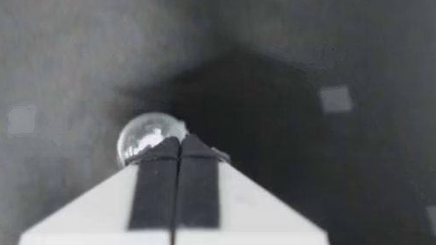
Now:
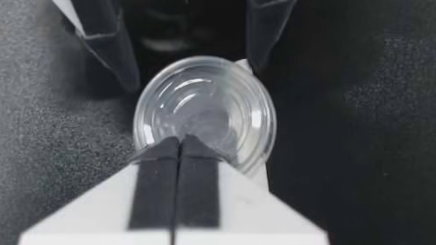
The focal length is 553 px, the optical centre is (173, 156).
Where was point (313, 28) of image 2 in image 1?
[220, 108]
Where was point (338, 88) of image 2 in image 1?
[231, 141]
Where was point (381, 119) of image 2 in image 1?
[253, 159]
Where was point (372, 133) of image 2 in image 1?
[248, 166]
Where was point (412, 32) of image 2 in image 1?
[273, 115]
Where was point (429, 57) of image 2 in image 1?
[281, 128]
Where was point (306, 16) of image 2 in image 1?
[217, 102]
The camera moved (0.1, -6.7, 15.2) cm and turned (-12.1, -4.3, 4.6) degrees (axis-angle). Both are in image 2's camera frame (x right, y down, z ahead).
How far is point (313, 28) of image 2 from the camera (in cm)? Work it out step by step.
Match in image 1: (220, 108)
Lens distortion: small
Corrected for the turn = (220, 108) rotated by (12.1, 4.3, -4.6) degrees = (256, -20)
Parallax in x = 256 - 313 = -57 px
Pixels from centre = 256 - 173 = 83 px
Depth = (focal length · move right - pixels from centre · move ahead) / parallax = (553 · 0.1 - 83 · 15.2) / (-57) = (55.3 - 1261.6) / (-57) = -1206.3 / (-57) = 21.2 cm
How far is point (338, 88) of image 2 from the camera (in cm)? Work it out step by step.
Match in image 1: (231, 141)
Lens distortion: small
Corrected for the turn = (231, 141) rotated by (12.1, 4.3, -4.6) degrees = (270, 14)
Parallax in y = 14 - 88 = -74 px
Pixels from centre = 14 - 156 = -142 px
Depth = (focal length · move down - pixels from centre · move ahead) / parallax = (553 · (-6.7) - (-142) · 15.2) / (-74) = (-3705.1 - (-2158.4)) / (-74) = -1546.7 / (-74) = 20.9 cm
